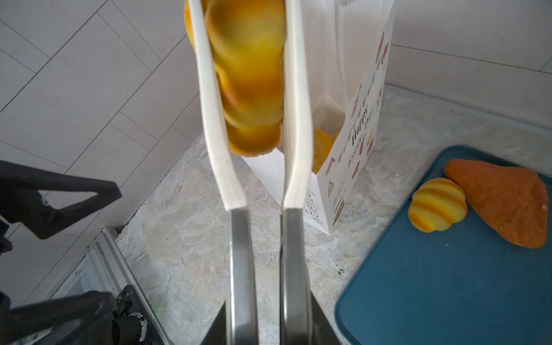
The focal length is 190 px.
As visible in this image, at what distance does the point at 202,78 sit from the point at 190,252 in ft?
1.533

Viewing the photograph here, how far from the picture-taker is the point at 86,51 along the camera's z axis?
0.393m

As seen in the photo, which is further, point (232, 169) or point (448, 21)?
point (448, 21)

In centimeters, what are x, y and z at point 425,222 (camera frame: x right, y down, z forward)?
(25.9, 5.6, 31.3)

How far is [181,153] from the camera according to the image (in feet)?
2.143

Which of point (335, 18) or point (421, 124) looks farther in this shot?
point (421, 124)

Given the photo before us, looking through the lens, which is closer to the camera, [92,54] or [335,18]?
[335,18]

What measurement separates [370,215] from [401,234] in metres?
0.056

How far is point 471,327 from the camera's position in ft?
0.896

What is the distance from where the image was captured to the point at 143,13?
0.428m

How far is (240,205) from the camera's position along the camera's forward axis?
0.202 ft

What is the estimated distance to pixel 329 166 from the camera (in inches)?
6.77

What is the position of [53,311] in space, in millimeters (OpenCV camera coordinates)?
(-104, 57, 94)

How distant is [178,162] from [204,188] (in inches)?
5.48

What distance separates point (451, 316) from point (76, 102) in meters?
0.777

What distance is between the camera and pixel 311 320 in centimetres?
6.1

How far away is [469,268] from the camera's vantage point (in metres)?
0.295

